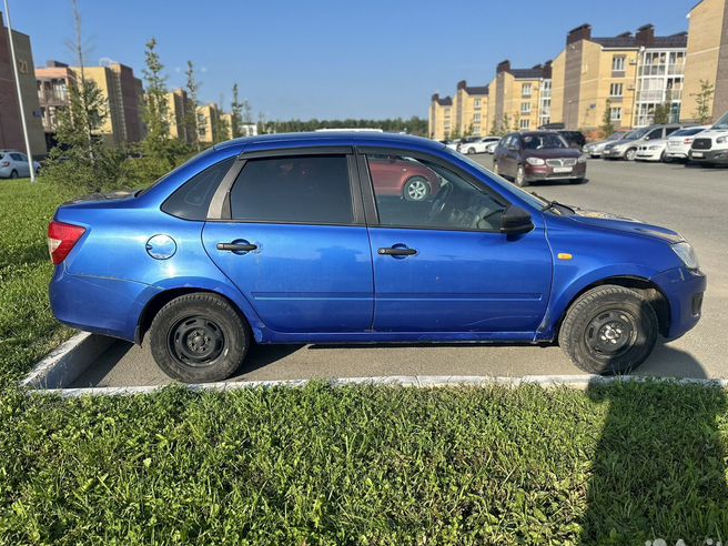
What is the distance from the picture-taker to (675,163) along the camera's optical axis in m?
25.9

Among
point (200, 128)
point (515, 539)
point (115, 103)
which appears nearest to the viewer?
point (515, 539)

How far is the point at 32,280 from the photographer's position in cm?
583

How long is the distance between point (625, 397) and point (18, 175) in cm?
3057

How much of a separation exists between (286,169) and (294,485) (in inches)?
84.9

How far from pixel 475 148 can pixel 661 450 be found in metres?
49.7

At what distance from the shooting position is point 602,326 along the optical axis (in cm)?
390

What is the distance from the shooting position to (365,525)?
236 cm

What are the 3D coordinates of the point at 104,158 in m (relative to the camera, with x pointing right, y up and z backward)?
(-5.78, 2.56, -12.24)

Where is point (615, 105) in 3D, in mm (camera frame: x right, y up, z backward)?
(29248, 19434, -64896)

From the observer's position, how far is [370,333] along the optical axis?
3.90 m

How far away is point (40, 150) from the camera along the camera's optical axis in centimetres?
4782

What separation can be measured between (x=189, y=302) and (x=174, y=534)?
1770 millimetres

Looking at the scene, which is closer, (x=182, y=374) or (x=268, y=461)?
(x=268, y=461)

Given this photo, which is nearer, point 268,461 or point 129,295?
point 268,461

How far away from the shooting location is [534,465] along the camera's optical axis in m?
2.72

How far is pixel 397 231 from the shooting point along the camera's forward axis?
12.2 feet

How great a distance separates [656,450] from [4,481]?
324 cm

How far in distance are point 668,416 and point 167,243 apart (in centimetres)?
324

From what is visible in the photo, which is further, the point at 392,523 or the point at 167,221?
the point at 167,221

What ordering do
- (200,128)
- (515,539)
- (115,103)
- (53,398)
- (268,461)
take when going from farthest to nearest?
(115,103), (200,128), (53,398), (268,461), (515,539)

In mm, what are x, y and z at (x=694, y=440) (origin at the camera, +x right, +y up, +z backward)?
(1739, -880, -2917)

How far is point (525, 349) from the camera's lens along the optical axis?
14.8 ft
